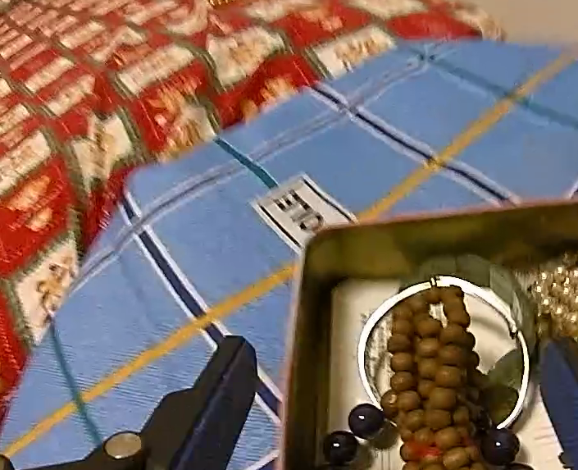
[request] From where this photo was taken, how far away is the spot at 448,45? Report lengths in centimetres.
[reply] approximately 35.4 cm
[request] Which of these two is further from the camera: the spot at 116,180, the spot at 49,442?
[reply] the spot at 116,180
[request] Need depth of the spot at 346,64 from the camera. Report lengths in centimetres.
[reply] approximately 42.2 cm
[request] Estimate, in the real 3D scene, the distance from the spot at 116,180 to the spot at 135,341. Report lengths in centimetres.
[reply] approximately 16.3 cm
